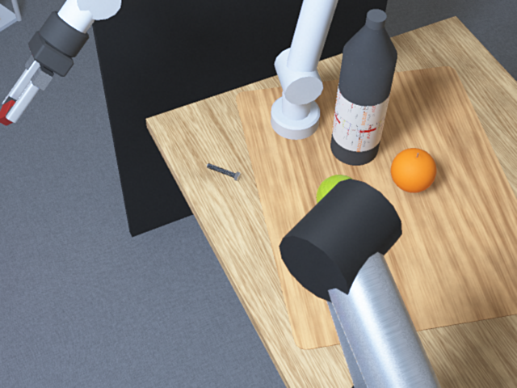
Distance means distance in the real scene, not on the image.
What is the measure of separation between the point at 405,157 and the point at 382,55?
20.3 centimetres

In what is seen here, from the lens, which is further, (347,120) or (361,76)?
(347,120)

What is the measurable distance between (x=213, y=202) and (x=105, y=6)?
374 millimetres

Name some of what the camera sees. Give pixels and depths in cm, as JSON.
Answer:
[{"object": "bottle", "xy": [363, 92], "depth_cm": 135.8}]

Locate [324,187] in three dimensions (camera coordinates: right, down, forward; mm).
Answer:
(110, -10, 1395)

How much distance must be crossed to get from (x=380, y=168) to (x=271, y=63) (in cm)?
59.8

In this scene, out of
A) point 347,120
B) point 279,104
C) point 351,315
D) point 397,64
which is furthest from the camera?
point 397,64

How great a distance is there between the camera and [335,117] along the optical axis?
57.34 inches

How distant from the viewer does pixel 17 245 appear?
225.7 cm

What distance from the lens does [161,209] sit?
7.365 feet

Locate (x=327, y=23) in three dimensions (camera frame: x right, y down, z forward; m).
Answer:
(0.112, -0.275, 1.355)

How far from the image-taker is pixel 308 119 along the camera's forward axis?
152.6cm

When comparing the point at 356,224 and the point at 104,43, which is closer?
the point at 356,224

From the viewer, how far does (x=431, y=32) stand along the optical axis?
1.729 metres

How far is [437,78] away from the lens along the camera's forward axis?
5.395 ft

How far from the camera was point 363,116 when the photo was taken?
140.3 centimetres

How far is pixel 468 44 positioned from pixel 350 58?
1.586 ft

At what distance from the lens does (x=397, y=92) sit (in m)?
1.620
